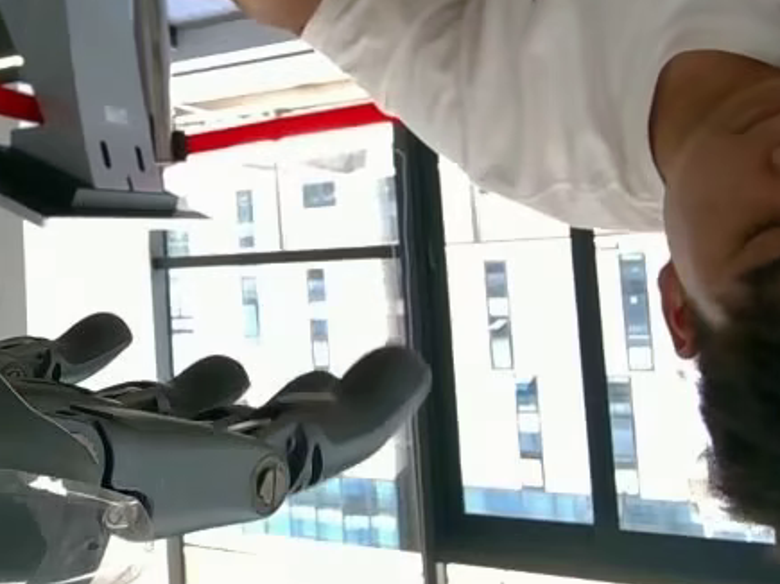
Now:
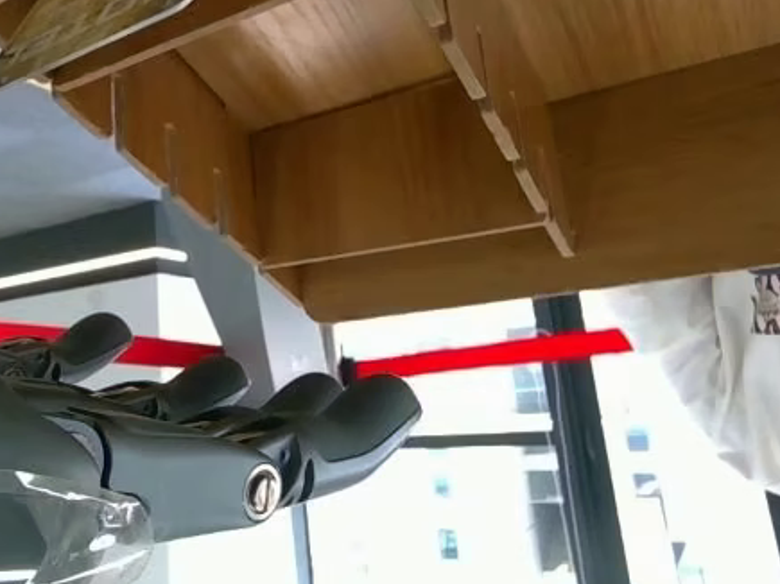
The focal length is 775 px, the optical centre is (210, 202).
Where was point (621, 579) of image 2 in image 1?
[444, 372]
